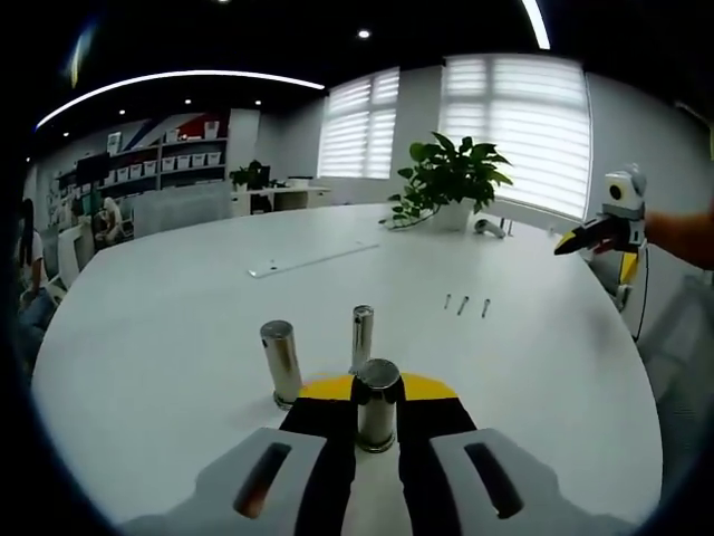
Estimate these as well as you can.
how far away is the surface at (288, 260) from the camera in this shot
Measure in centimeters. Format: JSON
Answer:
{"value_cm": 40.4}
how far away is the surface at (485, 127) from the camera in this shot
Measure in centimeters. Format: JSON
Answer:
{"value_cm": 193.6}
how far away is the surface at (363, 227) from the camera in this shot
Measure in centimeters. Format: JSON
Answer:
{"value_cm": 72.0}
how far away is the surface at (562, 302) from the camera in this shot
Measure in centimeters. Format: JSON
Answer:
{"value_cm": 32.6}
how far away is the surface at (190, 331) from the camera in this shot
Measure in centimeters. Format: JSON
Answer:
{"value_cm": 18.9}
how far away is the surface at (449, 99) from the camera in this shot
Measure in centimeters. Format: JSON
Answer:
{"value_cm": 209.7}
